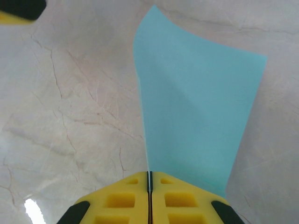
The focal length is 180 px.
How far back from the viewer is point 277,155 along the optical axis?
12.6 centimetres

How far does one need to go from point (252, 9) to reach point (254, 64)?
77 millimetres

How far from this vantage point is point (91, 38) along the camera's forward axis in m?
0.188

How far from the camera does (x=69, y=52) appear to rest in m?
0.181

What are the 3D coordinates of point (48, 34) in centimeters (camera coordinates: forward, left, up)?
(19.5, 10.6, 8.4)

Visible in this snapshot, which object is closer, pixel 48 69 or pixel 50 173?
pixel 50 173

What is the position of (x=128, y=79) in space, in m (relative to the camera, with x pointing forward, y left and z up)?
(0.162, 0.017, 0.029)

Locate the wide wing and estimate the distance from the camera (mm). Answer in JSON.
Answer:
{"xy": [196, 112], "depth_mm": 139}

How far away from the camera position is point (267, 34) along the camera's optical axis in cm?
17.7

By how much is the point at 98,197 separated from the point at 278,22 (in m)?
0.226

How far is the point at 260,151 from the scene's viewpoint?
12.8 centimetres

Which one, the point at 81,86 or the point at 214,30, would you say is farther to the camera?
the point at 214,30

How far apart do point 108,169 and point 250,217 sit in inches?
3.75

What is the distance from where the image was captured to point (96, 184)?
0.408ft

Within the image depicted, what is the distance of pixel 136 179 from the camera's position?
81 millimetres

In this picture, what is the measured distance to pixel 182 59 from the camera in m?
0.165

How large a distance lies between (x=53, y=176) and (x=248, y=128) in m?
0.145

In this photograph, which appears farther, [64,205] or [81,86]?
[81,86]
